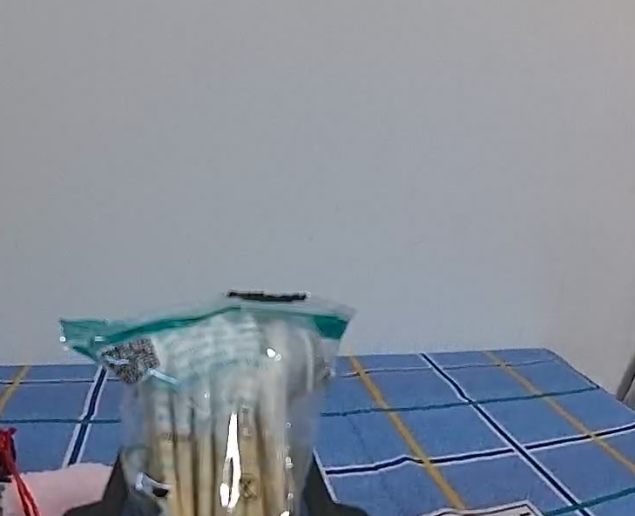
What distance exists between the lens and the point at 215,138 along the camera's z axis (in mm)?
467

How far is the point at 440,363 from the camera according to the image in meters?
0.531

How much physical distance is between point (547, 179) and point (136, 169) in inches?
17.06

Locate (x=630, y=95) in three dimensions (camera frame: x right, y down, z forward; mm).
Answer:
(404, -214, 576)

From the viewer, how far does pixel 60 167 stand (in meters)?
0.436

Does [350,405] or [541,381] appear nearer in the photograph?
[350,405]

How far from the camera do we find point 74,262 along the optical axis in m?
0.454

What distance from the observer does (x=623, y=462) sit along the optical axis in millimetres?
344

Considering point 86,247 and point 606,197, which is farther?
point 606,197

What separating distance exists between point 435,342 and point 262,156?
0.264 m

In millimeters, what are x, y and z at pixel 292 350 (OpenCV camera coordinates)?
(-5, 20, 113)

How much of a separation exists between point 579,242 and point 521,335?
0.133m

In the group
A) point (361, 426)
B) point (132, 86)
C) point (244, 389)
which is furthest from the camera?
point (132, 86)

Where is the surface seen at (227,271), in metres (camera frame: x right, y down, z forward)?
(-0.083, 0.012, 0.492)

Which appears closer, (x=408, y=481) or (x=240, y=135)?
(x=408, y=481)

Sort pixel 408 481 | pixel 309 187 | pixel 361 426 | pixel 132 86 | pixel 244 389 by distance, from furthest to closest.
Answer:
pixel 309 187 > pixel 132 86 > pixel 361 426 > pixel 408 481 > pixel 244 389

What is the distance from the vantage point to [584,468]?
0.338m

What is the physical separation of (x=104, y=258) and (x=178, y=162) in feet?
0.362

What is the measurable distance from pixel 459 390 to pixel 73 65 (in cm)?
45.4

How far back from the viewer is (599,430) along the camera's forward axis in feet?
1.308

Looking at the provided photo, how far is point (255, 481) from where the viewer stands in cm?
9.5

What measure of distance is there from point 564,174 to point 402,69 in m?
0.225

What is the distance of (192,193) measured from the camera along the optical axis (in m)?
0.471
